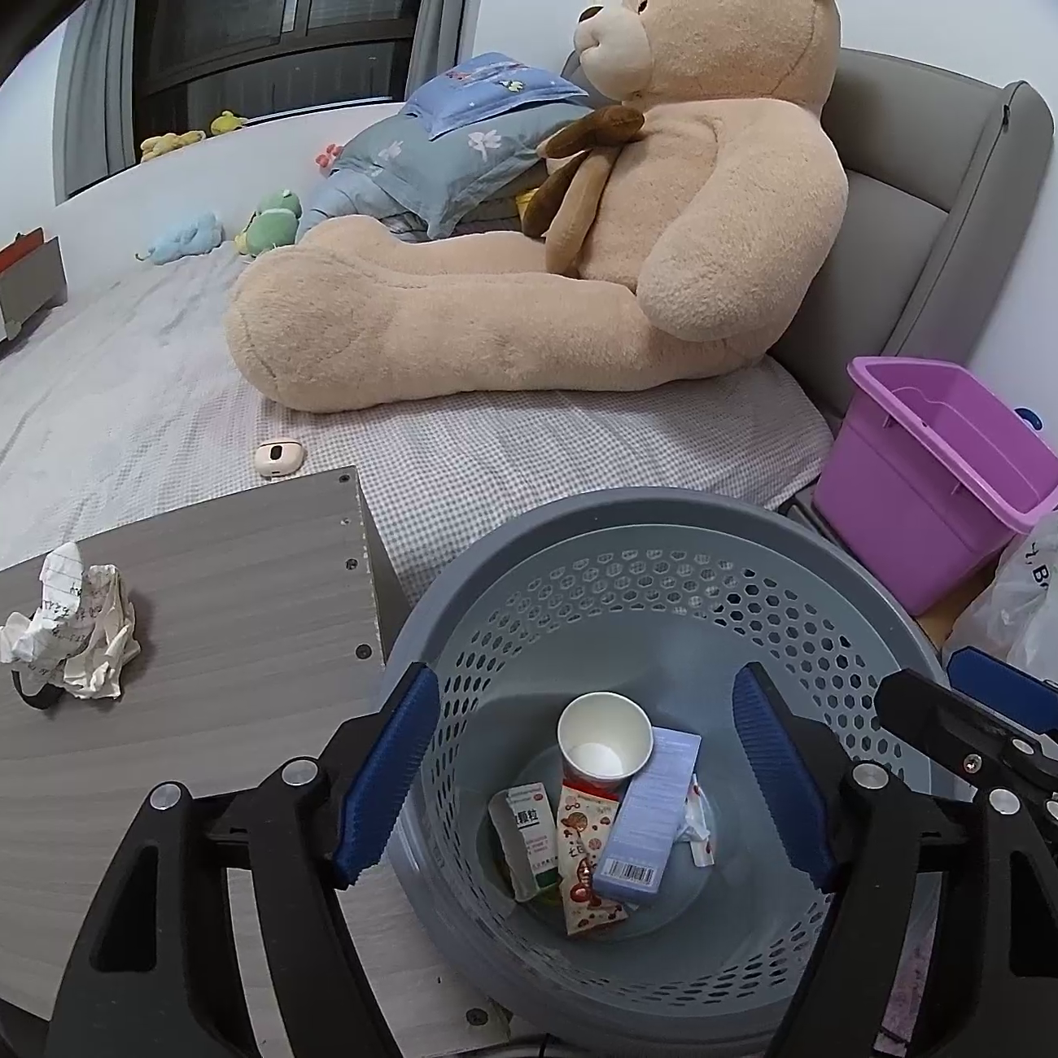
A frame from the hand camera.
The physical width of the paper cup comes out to 7 cm.
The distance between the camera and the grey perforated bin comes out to 31 cm.
